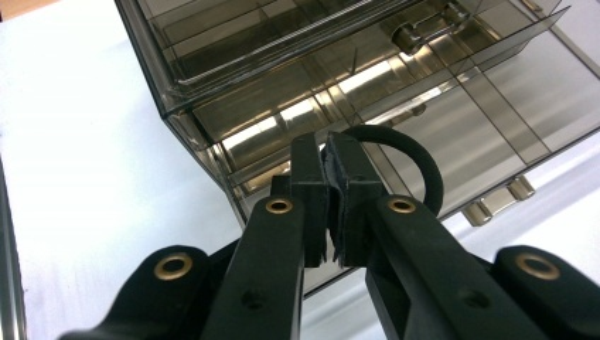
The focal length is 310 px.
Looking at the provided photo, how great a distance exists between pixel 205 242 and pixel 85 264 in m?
0.077

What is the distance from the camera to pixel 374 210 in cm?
7.9

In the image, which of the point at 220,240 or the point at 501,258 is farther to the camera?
the point at 220,240

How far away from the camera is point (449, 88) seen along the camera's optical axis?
0.719ft

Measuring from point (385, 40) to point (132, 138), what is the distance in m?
0.188

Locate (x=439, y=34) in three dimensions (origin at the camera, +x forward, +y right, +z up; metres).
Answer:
(0.136, 0.062, 0.061)

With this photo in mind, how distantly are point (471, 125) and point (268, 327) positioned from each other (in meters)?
0.213

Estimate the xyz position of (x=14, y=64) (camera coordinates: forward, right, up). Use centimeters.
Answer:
(26.1, -24.4, 9.0)

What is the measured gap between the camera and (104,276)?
187mm

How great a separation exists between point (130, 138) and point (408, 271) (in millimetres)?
225

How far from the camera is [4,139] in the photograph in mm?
232

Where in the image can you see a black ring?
[413, 166]

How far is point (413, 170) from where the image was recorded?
0.201 meters

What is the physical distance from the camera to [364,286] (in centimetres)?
17.6

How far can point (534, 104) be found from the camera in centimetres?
21.6

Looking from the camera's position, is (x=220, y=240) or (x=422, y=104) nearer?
(x=220, y=240)

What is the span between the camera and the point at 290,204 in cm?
8.0

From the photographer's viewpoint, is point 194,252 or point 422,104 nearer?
point 194,252
